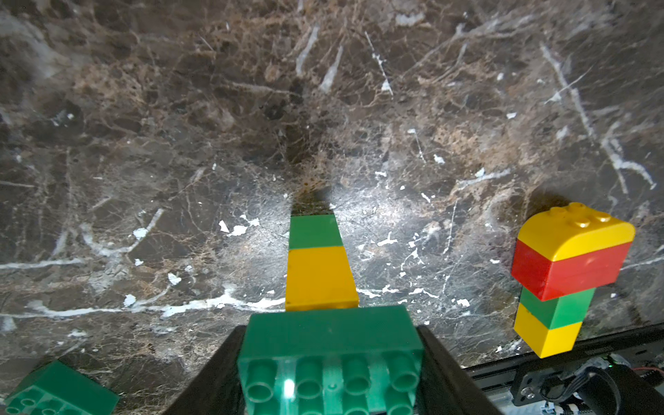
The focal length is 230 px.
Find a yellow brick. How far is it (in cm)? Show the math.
Pixel: (319, 278)
Opposite edges: (286, 280), (352, 276)
Size in pixels = √((352 − 286)² + (280 − 276)²) = 66 px
Physical size ≈ 3.2 cm
Depth = focal length × physical size ÷ size in pixels = 230 × 3.2 ÷ 66 = 11.2 cm
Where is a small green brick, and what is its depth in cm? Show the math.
Pixel: (313, 231)
Opposite edges: (289, 233), (338, 229)
Size in pixels = √((338 − 289)² + (233 − 229)²) = 49 px
Physical size ≈ 3.1 cm
Depth = focal length × physical size ÷ size in pixels = 230 × 3.1 ÷ 49 = 14.6 cm
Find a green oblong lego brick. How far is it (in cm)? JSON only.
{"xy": [331, 355], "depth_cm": 7.7}
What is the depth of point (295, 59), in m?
0.127
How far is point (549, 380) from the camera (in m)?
0.278
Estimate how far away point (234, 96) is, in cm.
13.1
